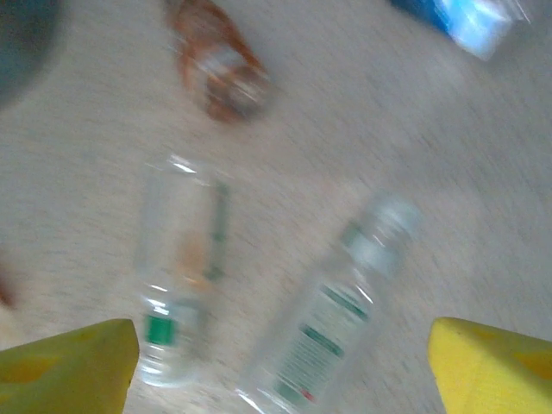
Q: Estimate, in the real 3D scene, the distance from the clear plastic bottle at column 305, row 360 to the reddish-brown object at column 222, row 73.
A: The estimated distance from the reddish-brown object at column 222, row 73 to the clear plastic bottle at column 305, row 360 is 196 millimetres.
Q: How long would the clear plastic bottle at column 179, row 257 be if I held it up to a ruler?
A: The estimate for the length of the clear plastic bottle at column 179, row 257 is 177 millimetres.
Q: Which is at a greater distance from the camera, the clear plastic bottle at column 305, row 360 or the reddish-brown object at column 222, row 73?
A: Comparing the clear plastic bottle at column 305, row 360 with the reddish-brown object at column 222, row 73, the object at greater depth is the reddish-brown object.
